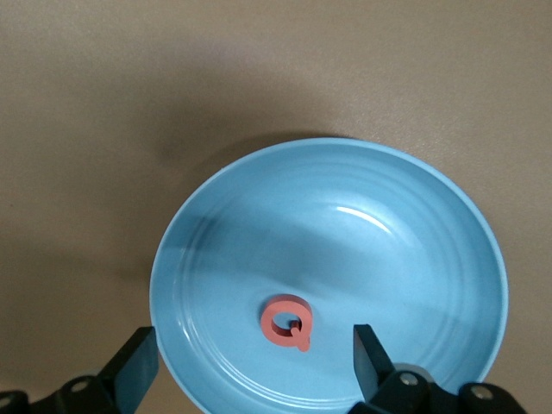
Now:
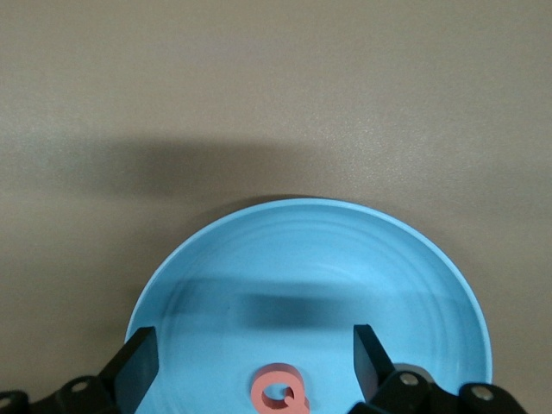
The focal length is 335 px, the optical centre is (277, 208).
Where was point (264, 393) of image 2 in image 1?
[273, 320]
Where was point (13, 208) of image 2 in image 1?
[91, 60]
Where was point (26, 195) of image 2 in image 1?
[108, 51]
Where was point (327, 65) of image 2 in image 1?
[456, 23]
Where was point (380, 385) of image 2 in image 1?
on the gripper
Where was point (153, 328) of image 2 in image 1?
on the gripper
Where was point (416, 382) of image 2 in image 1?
on the gripper
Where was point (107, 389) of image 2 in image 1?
on the gripper
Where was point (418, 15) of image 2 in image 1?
out of view
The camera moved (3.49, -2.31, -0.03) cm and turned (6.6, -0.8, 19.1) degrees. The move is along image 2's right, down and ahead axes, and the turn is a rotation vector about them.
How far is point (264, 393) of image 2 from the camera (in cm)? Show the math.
In image 1: (273, 320)
Lens distortion: small
With the camera's turn undone = (273, 320) rotated by (-6.6, 0.8, -19.1) degrees = (323, 358)
Shift in x = 323 − 264 = 59 px
Pixels from centre = 323 − 277 = 46 px
Depth = (focal length × move right − pixels from centre × move ahead) / shift = (335 × 3.49 − 46 × (-0.03)) / 59 = (1169.15 − (-1.38)) / 59 = 1170.53 / 59 = 19.8 cm
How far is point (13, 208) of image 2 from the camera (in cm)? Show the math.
In image 1: (91, 60)
Lens distortion: small
With the camera's turn undone = (91, 60) rotated by (-6.6, 0.8, -19.1) degrees = (72, 169)
Shift in x = 72 − 13 = 59 px
Pixels from centre = 72 − 277 = -205 px
Depth = (focal length × move right − pixels from centre × move ahead) / shift = (335 × 3.49 − (-205) × (-0.03)) / 59 = (1169.15 − 6.15) / 59 = 1163 / 59 = 19.7 cm
